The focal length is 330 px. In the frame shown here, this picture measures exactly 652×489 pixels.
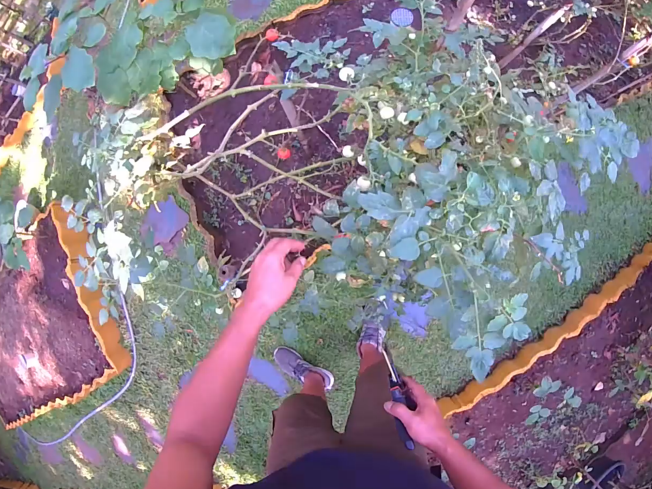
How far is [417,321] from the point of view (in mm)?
1309

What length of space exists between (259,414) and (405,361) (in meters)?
0.735

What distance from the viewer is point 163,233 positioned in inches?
56.68

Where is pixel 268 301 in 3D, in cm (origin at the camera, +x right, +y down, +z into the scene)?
(-8.7, 8.5, 48.3)

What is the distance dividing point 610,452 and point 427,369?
5.898ft

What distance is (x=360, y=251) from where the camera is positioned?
619mm

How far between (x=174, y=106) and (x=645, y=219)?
259.7 cm

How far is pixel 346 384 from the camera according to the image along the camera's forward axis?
135.3 cm

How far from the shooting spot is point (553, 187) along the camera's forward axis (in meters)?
0.419

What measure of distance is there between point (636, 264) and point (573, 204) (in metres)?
0.561

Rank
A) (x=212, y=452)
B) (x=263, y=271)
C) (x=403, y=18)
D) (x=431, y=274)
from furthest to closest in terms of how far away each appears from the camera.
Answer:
(x=403, y=18), (x=263, y=271), (x=431, y=274), (x=212, y=452)

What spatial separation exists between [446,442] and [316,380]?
86.7 cm

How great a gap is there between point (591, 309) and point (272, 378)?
1.538 meters

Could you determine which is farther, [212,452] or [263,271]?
[263,271]

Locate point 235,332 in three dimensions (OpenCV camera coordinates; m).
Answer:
(-0.133, 0.125, 0.448)

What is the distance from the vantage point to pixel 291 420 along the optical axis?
29.80 inches

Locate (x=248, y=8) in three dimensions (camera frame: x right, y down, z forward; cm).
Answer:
(-47.6, -125.1, 140.0)

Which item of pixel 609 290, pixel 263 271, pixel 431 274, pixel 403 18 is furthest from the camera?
pixel 609 290

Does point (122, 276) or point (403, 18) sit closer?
point (122, 276)

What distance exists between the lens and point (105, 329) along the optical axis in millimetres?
1356

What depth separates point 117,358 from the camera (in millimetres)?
1413

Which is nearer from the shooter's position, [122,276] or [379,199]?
[379,199]

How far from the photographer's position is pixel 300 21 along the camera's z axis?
1.220m
